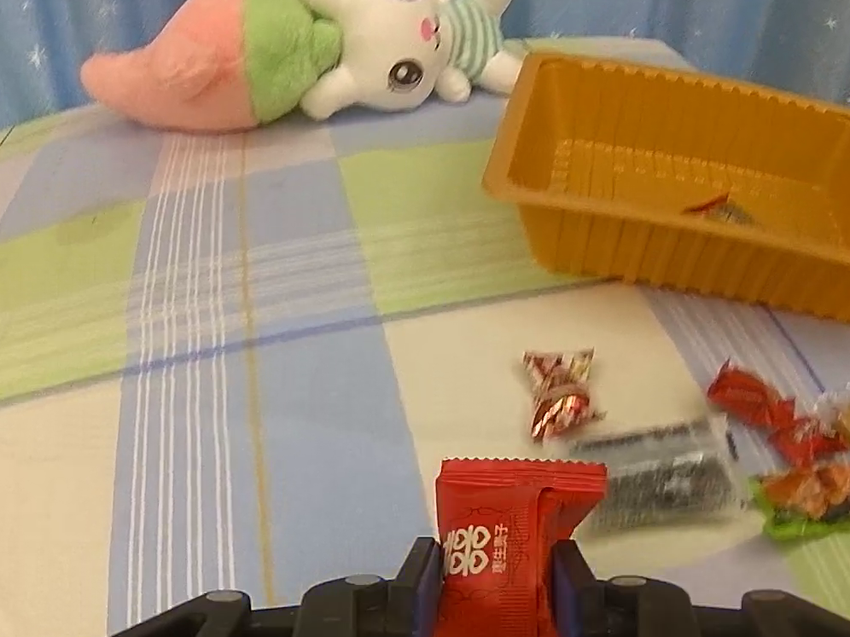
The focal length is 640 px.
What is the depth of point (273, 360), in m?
0.317
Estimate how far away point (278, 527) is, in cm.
25.9
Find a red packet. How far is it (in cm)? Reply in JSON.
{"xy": [506, 566], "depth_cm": 13.9}
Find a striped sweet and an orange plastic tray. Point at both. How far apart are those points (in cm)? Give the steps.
Striped sweet: pixel (557, 396), depth ≈ 29.5 cm
Orange plastic tray: pixel (694, 242), depth ≈ 31.7 cm
Gap across the image ≈ 11.0 cm
Depth gap = 31.7 − 29.5 = 2.2 cm
Total distance = √(gap across the image² + depth gap²) = √(11.0² + 2.2²) = 11.2 cm
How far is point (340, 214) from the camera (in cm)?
39.6
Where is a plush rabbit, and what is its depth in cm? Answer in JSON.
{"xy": [310, 55], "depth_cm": 42.1}
